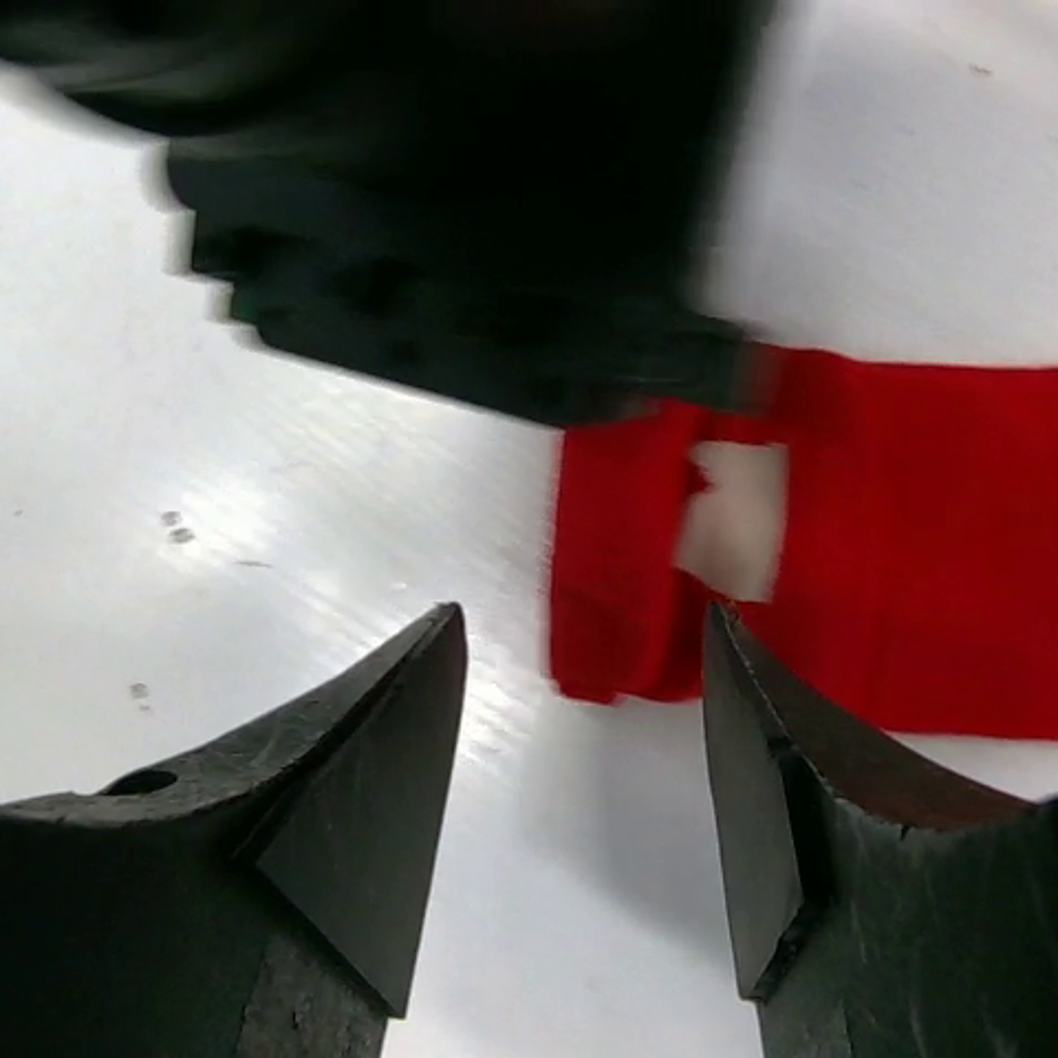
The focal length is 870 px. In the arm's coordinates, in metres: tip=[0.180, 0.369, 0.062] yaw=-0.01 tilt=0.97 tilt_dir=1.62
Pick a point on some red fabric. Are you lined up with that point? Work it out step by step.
Red fabric: at (1030, 552)
Going straight down, the gripper lands at: (605, 626)
Offset right in the image ≈ 0.094 m
Offset up in the image ≈ 0.017 m
Image right, in the arm's axes = (cos(yaw), sin(yaw)) = (cos(-0.01), sin(-0.01)) = (1.000, -0.010)
Image up, in the arm's axes = (-sin(yaw), cos(yaw)) = (0.010, 1.000)
Move = offset right × image right + offset up × image up = 0.094 × (1.000, -0.010) + 0.017 × (0.010, 1.000) = (0.094, 0.016) m
Goal = tip + move = (0.180, 0.369) + (0.094, 0.016) = (0.274, 0.385) m
Length of the move = √(0.094² + 0.016²) = 0.095 m
Lined up (within 0.02 m)? 0.095 ≥ 0.02, so no
